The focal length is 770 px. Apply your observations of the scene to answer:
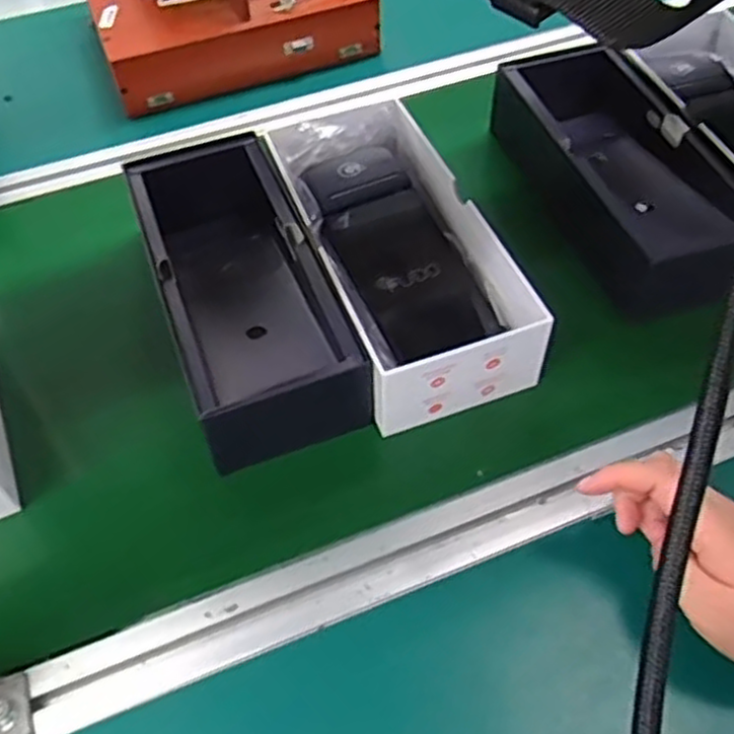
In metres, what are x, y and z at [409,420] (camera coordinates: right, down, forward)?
(0.028, 0.035, 0.521)

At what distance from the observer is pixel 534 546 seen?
0.477 metres

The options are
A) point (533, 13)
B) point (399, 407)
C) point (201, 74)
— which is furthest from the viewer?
point (201, 74)

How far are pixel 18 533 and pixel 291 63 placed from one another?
0.510m

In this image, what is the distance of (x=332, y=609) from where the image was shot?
1.503ft

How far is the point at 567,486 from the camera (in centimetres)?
50.0

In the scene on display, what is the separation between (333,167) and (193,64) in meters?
0.213

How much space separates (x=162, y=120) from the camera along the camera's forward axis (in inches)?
30.09

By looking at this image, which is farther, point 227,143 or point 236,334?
point 227,143

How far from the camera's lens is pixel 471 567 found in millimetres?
474

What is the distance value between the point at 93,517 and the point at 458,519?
235 mm

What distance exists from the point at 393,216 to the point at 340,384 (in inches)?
21.71

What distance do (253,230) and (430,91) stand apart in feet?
0.801

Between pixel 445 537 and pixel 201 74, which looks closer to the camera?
pixel 445 537

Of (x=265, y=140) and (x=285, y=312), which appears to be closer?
(x=285, y=312)

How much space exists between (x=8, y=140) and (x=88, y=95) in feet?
0.305

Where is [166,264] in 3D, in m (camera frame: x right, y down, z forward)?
(-0.141, -0.073, 0.536)

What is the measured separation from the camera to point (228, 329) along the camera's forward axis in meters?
0.548

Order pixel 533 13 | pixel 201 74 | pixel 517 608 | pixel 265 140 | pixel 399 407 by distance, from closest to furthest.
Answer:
pixel 533 13 < pixel 517 608 < pixel 399 407 < pixel 265 140 < pixel 201 74

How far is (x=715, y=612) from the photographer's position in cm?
40.2

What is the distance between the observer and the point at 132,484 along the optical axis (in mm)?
516

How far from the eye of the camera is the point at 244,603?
18.03 inches

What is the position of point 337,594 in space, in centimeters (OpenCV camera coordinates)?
(-1.8, 13.1, 46.2)
